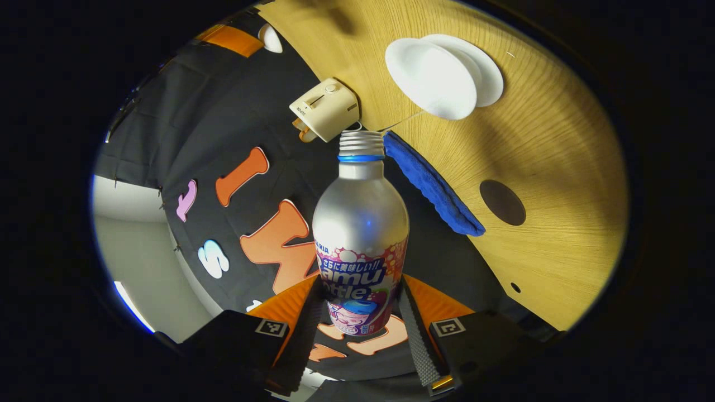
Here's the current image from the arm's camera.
Depth-wise, of point (x=309, y=84) and point (x=316, y=230), the nearer is point (x=316, y=230).
Depth-wise, of point (x=449, y=181) and point (x=248, y=240), the nearer is point (x=449, y=181).
Taking depth into account, point (x=264, y=140) and point (x=248, y=240) are 44.0 centimetres apart.
Point (x=219, y=210) has a depth from the camera of 60.6 centimetres.
The camera is separated from point (x=264, y=140) by 59.4 centimetres.
Point (x=292, y=247) lies at roughly 53.1 centimetres from the camera.
